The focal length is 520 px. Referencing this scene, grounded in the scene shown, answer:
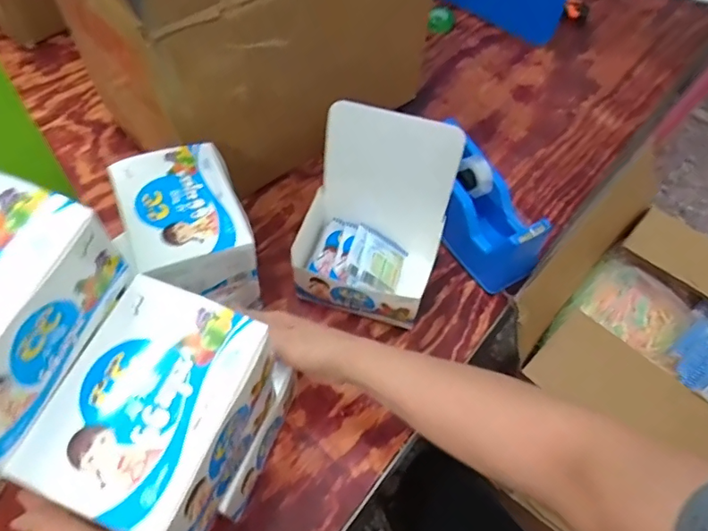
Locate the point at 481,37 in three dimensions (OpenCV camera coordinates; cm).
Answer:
(24.1, -43.2, 97.5)

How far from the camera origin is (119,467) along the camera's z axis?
300mm

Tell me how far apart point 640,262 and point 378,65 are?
49.3 cm

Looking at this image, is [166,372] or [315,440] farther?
[315,440]

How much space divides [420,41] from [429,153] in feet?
1.016

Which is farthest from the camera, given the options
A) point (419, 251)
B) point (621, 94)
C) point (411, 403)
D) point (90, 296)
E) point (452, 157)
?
point (621, 94)

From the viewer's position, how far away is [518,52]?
95.4 centimetres

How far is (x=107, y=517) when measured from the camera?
28.8 centimetres

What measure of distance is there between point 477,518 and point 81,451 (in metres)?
0.462

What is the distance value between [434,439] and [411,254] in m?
0.267

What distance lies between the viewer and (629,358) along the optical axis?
26.57 inches

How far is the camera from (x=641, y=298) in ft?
2.483

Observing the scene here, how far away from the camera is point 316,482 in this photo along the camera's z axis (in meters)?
0.500

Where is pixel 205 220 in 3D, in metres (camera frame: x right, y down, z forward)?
(-0.140, -0.042, 0.484)

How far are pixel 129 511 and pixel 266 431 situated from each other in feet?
0.594

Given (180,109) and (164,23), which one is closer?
(164,23)

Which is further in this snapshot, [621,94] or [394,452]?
[621,94]

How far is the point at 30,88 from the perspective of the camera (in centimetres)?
80.3

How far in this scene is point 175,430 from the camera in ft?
1.023

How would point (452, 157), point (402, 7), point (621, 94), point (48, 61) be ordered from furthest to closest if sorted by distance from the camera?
point (621, 94) > point (48, 61) > point (402, 7) > point (452, 157)

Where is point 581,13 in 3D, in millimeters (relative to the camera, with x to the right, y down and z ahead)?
(455, -503, 1032)

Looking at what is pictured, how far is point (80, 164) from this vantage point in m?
0.712

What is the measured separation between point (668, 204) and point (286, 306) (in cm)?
161.0
